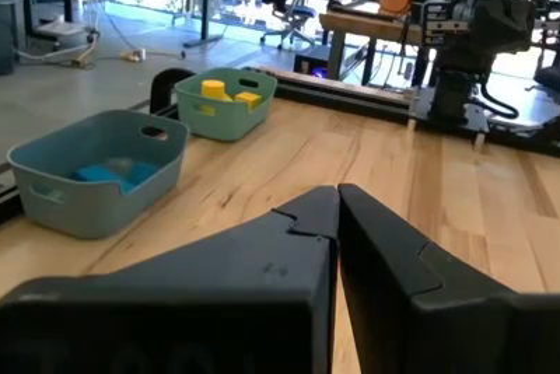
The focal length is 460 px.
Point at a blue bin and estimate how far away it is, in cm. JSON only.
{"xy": [81, 208], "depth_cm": 35.2}
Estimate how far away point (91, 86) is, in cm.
327.5
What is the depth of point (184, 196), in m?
0.456
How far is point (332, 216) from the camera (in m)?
0.086
